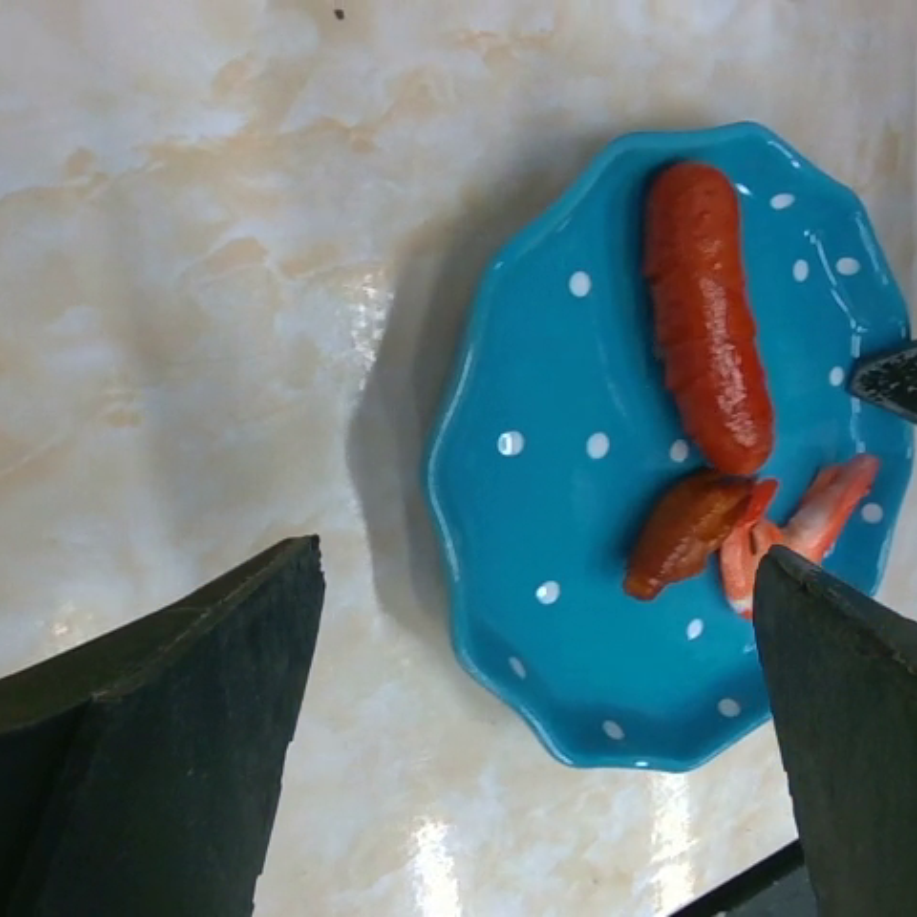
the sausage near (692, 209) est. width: 27 millimeters
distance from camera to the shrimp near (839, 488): 293 millimeters
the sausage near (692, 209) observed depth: 225 millimeters
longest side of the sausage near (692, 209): 90 millimeters
